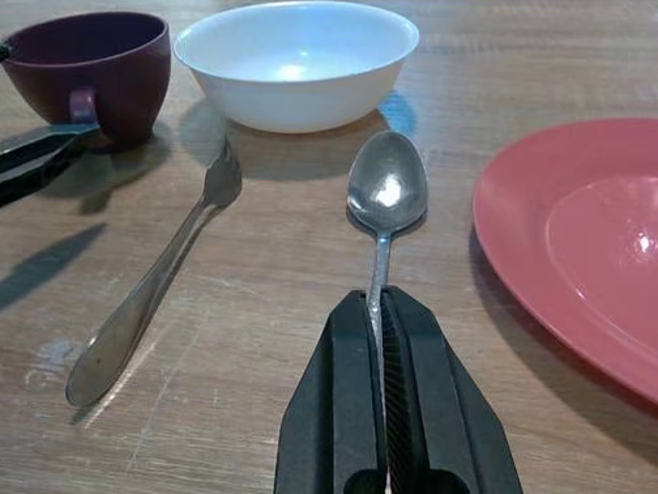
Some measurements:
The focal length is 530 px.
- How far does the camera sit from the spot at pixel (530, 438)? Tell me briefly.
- I'd estimate 17.5 cm.
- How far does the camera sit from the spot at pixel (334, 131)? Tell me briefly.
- I'd estimate 33.5 cm.
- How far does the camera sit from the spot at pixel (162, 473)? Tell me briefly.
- I'd estimate 16.9 cm.
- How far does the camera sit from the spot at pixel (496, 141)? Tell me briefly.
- I'd estimate 31.9 cm.
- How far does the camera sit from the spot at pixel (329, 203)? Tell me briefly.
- I'd estimate 27.4 cm.
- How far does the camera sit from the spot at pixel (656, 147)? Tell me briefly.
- I'd estimate 27.6 cm.
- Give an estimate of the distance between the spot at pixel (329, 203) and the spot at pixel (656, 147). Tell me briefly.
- Somewhere around 17.1 cm.
